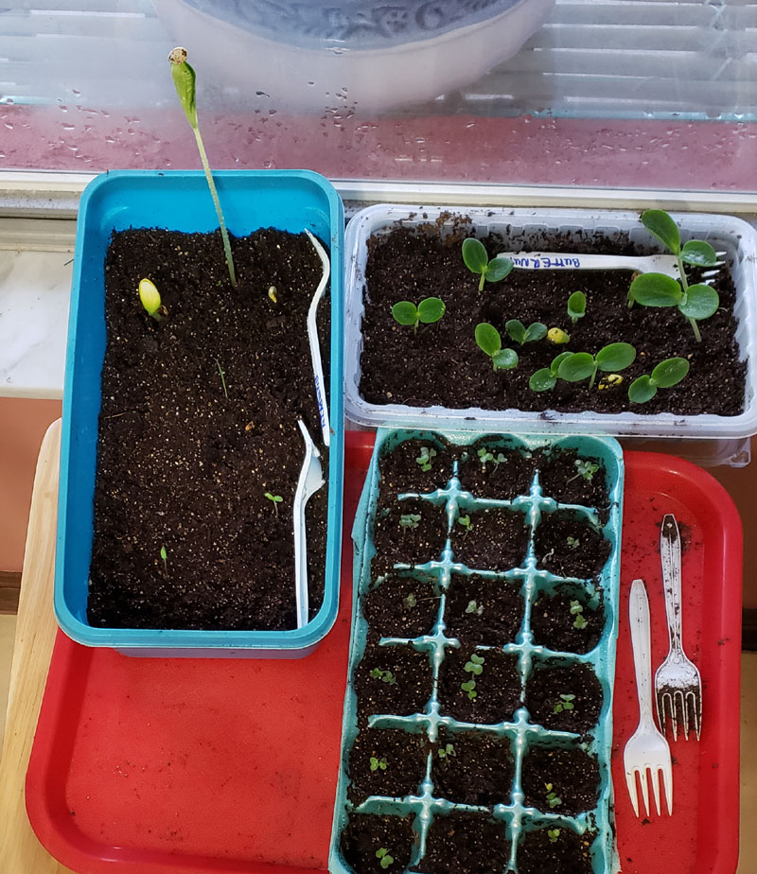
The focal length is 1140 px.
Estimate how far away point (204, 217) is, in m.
0.78
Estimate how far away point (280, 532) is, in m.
0.73
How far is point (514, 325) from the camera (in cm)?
77.5
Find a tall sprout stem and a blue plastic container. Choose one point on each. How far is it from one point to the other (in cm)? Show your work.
Tall sprout stem: pixel (217, 205), depth ≈ 73.4 cm
Blue plastic container: pixel (89, 352), depth ≈ 74.4 cm
Gap across the image ≈ 12.6 cm
Depth gap = 74.4 - 73.4 = 1.0 cm
Straight-line distance = √(gap across the image² + depth gap²) = √(12.6² + 1.0²) = 12.6 cm
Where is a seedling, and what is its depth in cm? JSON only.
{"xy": [191, 116], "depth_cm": 65.8}
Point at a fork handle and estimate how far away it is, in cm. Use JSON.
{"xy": [642, 648], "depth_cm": 74.8}
